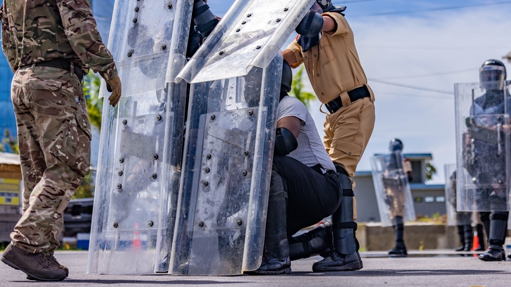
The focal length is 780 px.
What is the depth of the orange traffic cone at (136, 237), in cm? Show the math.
Opposite edges: (137, 222), (133, 248)
Physical size ~ 15.4 cm
Size in pixels = sqrt((137 - 133)**2 + (248 - 222)**2) = 26 px
Depth = focal length * physical size / size in pixels = 780 * 15.4 / 26 = 462.0 cm
